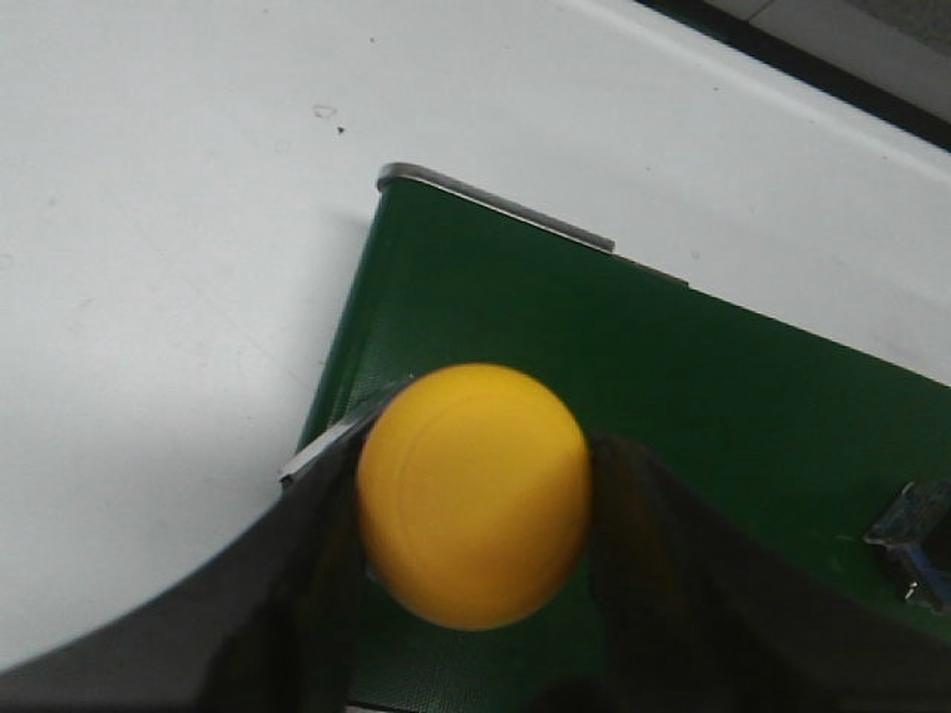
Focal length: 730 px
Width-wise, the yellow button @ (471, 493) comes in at 37 millimetres.
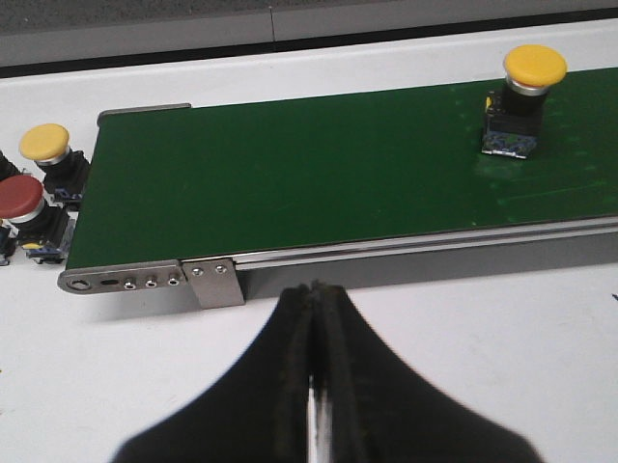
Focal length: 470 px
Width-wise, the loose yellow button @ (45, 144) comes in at 37 millimetres.
